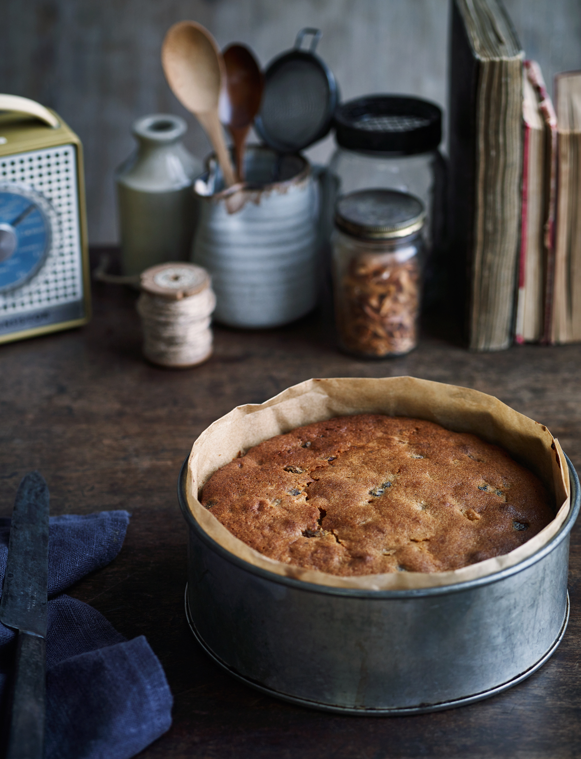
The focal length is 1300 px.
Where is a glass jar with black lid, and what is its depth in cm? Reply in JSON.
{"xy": [391, 154], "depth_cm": 95.8}
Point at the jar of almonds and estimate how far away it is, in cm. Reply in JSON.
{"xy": [377, 272], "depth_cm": 92.7}
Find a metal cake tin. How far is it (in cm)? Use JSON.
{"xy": [378, 628], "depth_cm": 64.8}
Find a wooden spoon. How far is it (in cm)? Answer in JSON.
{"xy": [198, 82], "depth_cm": 95.6}
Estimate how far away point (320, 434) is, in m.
0.778
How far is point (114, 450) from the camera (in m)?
0.865
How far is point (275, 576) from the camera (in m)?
0.650
